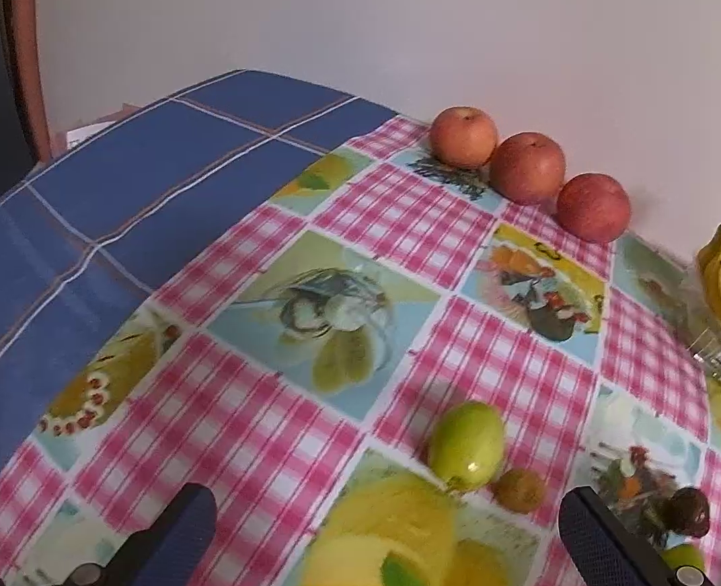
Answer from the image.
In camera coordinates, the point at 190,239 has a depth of 0.292 meters.
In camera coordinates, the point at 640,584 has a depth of 0.052 meters.
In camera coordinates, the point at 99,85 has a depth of 0.696 meters.
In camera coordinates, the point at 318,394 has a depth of 0.223 meters.
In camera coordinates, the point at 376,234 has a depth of 0.315 meters.
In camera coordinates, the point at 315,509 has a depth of 0.180 meters.
